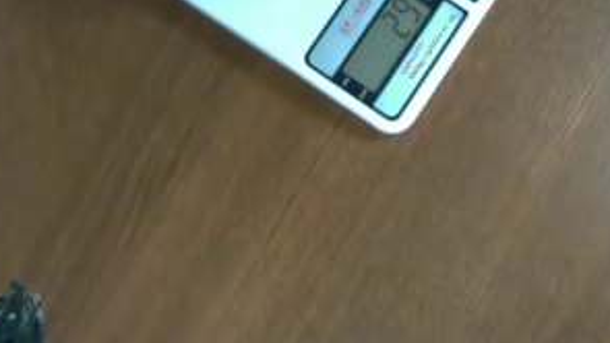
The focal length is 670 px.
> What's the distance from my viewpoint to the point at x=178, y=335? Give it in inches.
About 13.9 in
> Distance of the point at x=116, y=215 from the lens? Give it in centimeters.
About 36.0 cm
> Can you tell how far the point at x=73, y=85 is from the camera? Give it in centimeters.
About 36.9 cm
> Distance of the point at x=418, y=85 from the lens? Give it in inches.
About 12.9 in
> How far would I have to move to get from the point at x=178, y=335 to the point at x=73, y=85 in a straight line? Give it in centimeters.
About 14.3 cm
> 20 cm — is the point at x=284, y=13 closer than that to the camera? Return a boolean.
False
